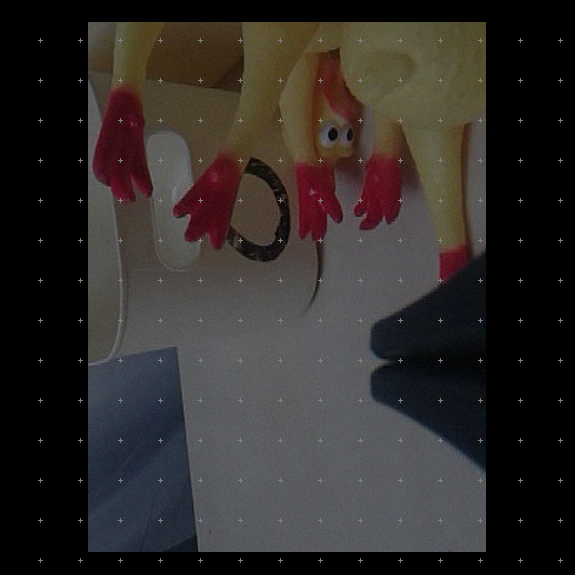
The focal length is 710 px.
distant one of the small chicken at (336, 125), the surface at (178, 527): the surface at (178, 527)
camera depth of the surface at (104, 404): 32.4 inches
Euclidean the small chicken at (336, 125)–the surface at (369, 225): 2.5 inches
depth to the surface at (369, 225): 16.2 inches
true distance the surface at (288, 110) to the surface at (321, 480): 9.7 inches
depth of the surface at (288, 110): 17.2 inches
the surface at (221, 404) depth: 24.3 inches
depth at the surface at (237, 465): 23.6 inches
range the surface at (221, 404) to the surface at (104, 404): 10.3 inches
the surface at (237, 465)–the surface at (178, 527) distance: 17.1 inches
